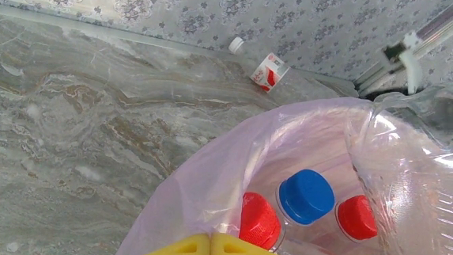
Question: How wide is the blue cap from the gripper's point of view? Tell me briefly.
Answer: My estimate is 30 mm.

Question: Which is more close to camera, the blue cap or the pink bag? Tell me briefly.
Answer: The pink bag is nearer the lens.

